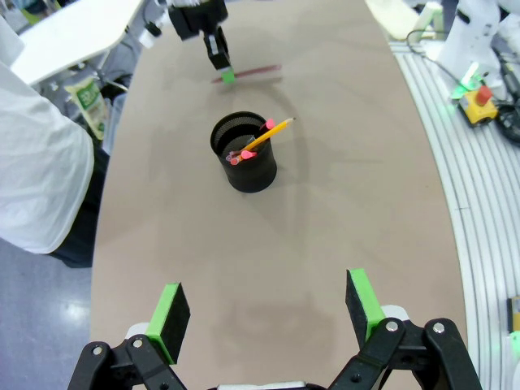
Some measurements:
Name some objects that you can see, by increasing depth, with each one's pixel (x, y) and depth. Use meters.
yellow pencil: [279, 127]; 0.353 m
pink pen: [245, 154]; 0.355 m
pink pen: [270, 124]; 0.367 m
black mesh pen holder: [235, 131]; 0.422 m
white table: [83, 30]; 0.799 m
green snack bag: [86, 94]; 1.433 m

